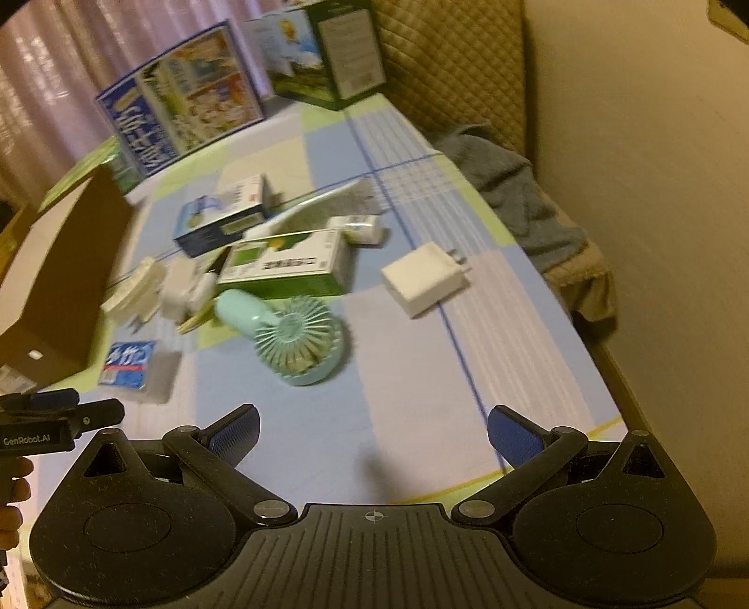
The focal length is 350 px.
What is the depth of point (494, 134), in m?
0.753
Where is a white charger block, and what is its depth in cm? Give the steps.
Position in the image: (425, 276)
Endpoints: (408, 253), (438, 301)
Size in pixels = √((438 - 408)² + (301 - 253)²) = 57 px
True size ≈ 4.5 cm
Distance from the camera = focal length · true size / size in pixels = 350 · 4.5 / 57 = 27.6 cm
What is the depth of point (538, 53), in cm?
61.1
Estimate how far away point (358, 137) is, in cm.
45.4
